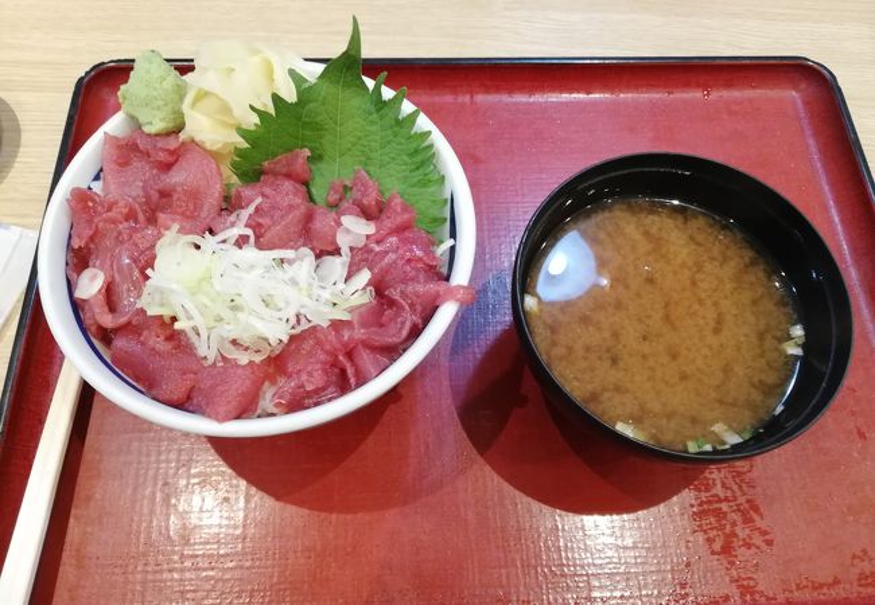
Does the gap between the lens and the white ceramic bowl at pixel (x=187, y=420) exceed 5 in? (yes/no) yes
Does the gap between the lens and the miso soup exceed 7.5 in? (yes/no) yes
Does the gap between the lens and the surface at (x=706, y=365) exceed 20 in? (yes/no) no
